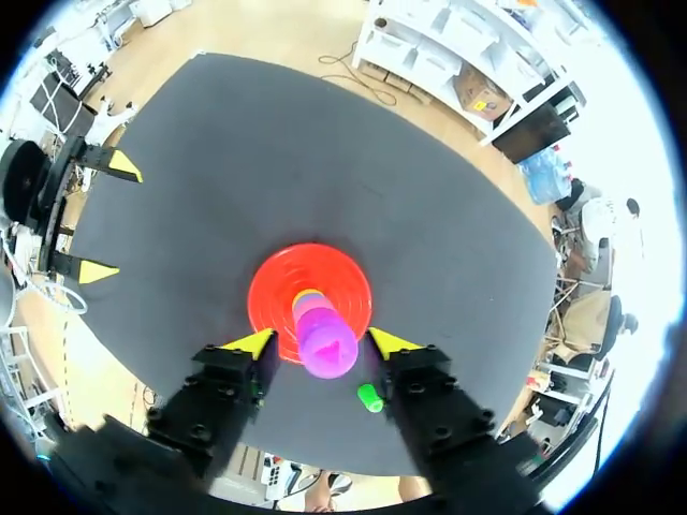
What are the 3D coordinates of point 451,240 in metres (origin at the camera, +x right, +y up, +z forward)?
(0.211, 0.017, 0.356)

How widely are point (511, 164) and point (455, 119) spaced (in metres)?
0.588

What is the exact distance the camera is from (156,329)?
0.274 m

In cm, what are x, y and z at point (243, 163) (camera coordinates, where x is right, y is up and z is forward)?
(-13.7, 13.8, 32.2)

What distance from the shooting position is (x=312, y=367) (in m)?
0.106

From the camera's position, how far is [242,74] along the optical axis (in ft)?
1.115

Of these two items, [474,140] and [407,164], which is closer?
[407,164]

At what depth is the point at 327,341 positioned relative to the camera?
10.6 cm

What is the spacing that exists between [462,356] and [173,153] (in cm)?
64.3

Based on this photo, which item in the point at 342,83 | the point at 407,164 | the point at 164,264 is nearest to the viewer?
the point at 164,264

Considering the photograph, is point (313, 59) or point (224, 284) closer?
point (224, 284)

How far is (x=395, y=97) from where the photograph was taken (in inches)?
47.52

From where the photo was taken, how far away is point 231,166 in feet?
1.046

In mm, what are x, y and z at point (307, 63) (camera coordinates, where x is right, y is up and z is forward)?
(-156, 1294, 1169)

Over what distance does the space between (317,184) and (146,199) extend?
0.994 ft

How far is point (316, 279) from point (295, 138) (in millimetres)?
228

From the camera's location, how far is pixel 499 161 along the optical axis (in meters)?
1.245

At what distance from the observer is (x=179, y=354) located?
0.905 feet

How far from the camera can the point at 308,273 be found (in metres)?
0.296

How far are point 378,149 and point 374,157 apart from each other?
0.74 inches

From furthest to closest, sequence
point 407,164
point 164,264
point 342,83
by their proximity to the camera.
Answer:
point 342,83
point 407,164
point 164,264

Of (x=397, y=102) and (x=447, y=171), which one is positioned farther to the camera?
(x=397, y=102)

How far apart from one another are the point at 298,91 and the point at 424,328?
1.569 feet
